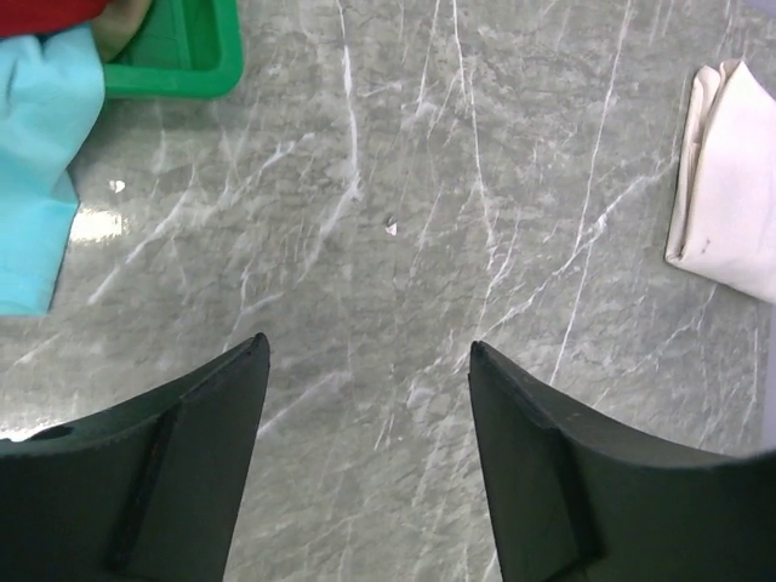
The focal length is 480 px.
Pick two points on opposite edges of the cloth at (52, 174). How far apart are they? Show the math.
Real size ~ 12.7 cm
Edges: (52, 36), (52, 296)
Apparent size = 296 - 36 = 260 px
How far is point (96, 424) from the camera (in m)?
0.080
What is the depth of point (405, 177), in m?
0.351
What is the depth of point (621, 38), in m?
0.455
